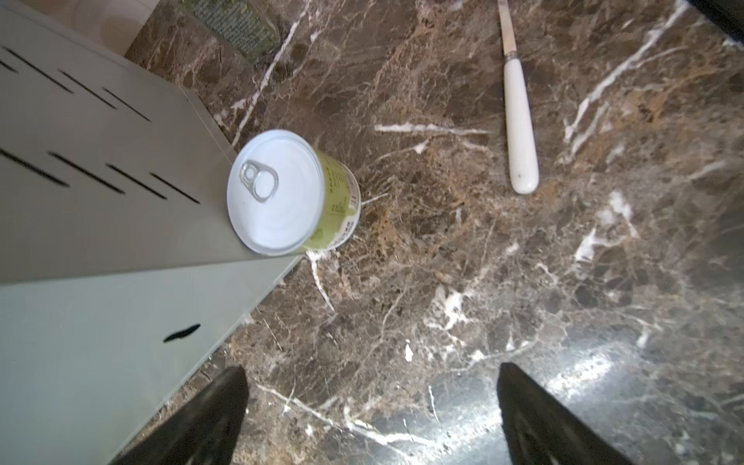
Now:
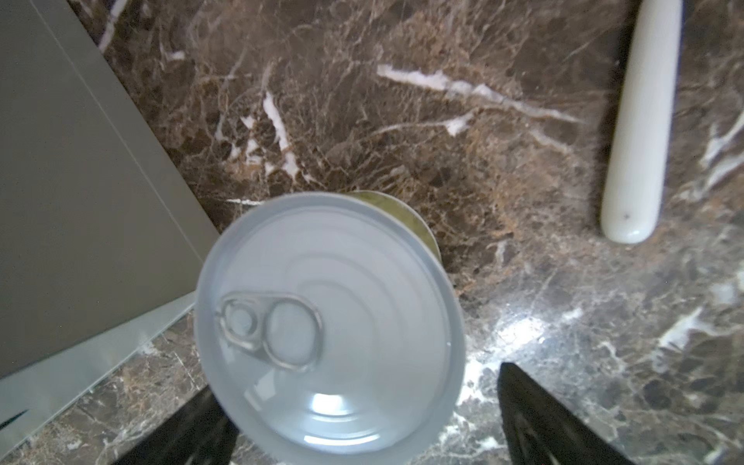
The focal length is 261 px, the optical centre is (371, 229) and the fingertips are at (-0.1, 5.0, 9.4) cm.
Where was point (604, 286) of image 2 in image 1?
[528, 225]
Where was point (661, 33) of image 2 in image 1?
[514, 80]
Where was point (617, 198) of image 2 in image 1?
[513, 167]
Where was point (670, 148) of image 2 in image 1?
[542, 135]
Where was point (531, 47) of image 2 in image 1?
[453, 100]
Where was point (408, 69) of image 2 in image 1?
[390, 124]
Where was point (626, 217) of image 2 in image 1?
[519, 176]
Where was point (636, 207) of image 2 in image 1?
[523, 169]
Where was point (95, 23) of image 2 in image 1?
[231, 133]
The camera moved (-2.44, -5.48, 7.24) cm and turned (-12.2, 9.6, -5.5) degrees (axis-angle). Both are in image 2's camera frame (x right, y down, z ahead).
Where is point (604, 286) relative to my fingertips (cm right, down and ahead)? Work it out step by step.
In image 1: (528, 225)
Lens distortion: small
Corrected for the turn = (528, 225) rotated by (12.2, -9.6, 5.5) degrees = (478, 183)
Disparity in x = 478 - 604 = -126 px
Pixels from centre = 478 - 371 = 107 px
Depth = (focal length · move right - pixels from centre · move ahead) / disparity = (261 · (-2.44) - 107 · 7.24) / (-126) = (-636.84 - 774.68) / (-126) = -1411.52 / (-126) = 11.2 cm
Right of the camera = (x - centre x) · depth / focal length = (604 - 371) · 11.2 / 261 = 10.0 cm
Down from the camera = (y - centre y) · depth / focal length = (286 - 229) · 11.2 / 261 = 2.4 cm
From the fingertips = (right, down, depth) - fingertips = (10.0, 2.4, 11.2) - (-0.1, 5.0, 9.4) = (10.1, -2.6, 1.8) cm
Between the fingers? no
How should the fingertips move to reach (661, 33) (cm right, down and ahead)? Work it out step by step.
In image 1: (514, 80)
Lens distortion: small
Corrected for the turn = (514, 80) rotated by (12.2, -9.6, 5.5) degrees = (494, 27)
Disparity in x = 494 - 661 = -167 px
Pixels from centre = 494 - 371 = 123 px
Depth = (focal length · move right - pixels from centre · move ahead) / disparity = (261 · (-2.44) - 123 · 7.24) / (-167) = (-636.84 - 890.52) / (-167) = -1527.36 / (-167) = 9.1 cm
Right of the camera ≈ 10.1 cm
Down from the camera ≈ -6.5 cm
From the fingertips = (right, down, depth) - fingertips = (10.1, -6.5, 9.1) - (-0.1, 5.0, 9.4) = (10.2, -11.5, -0.3) cm
Between the fingers? no
